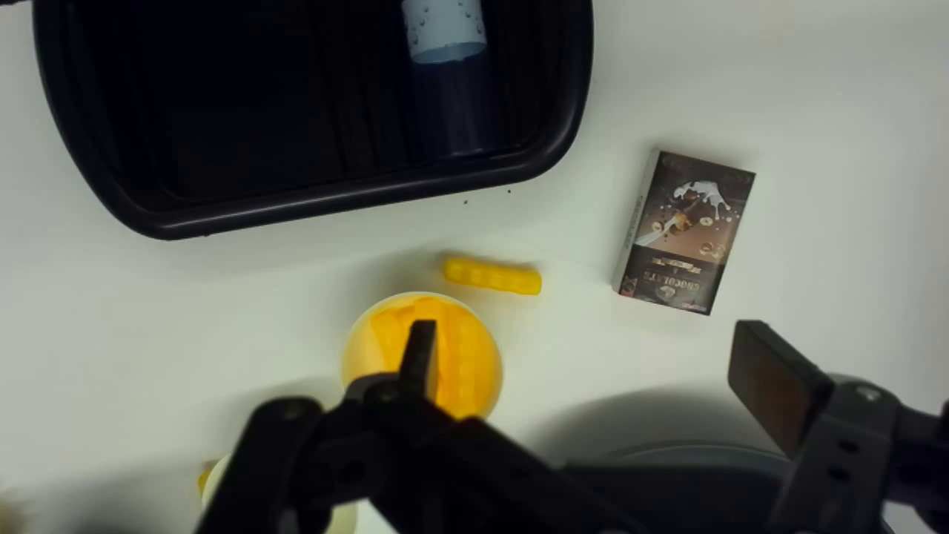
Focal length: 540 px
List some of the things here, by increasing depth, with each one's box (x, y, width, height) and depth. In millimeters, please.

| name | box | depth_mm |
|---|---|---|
| black tray | [33, 0, 560, 239] | 283 |
| yellow plastic stick | [443, 257, 99, 38] | 284 |

